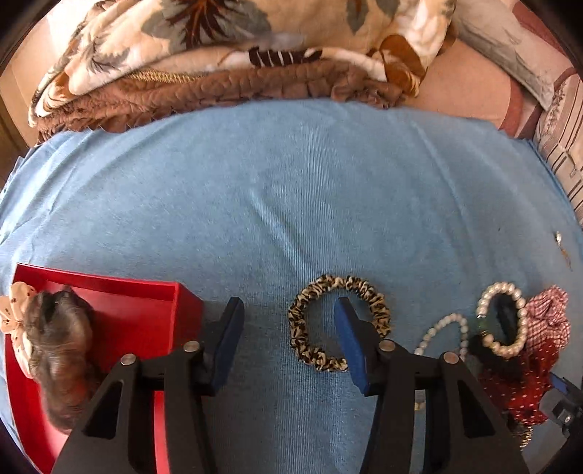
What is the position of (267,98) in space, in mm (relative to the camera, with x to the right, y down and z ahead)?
(-29, -187, 241)

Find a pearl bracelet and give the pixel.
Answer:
(501, 321)

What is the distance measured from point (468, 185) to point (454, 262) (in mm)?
105

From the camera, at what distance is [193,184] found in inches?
6.76

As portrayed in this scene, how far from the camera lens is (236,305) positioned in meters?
0.11

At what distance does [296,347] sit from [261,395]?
0.04 metres

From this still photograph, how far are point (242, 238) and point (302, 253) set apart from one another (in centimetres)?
4.2

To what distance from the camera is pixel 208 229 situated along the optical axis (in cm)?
15.2

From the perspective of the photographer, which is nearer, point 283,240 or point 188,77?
point 283,240

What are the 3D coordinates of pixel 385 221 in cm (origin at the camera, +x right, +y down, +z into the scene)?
(7.1, -1.7, 15.4)

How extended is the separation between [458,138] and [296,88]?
0.757 ft

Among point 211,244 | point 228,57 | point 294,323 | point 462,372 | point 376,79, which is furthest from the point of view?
point 376,79

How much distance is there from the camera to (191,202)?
0.534 ft

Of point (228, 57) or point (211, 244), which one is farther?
point (228, 57)

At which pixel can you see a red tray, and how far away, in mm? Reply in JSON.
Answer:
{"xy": [146, 314], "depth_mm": 120}

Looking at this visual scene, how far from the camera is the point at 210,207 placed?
0.16 m

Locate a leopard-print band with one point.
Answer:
(337, 323)

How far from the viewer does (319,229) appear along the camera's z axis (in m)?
0.15

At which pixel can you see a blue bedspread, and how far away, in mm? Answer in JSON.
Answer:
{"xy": [291, 182], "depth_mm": 171}

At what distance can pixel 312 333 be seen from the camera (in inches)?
4.79

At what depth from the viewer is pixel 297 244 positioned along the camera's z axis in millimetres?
147

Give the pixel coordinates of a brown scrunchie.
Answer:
[60, 350]
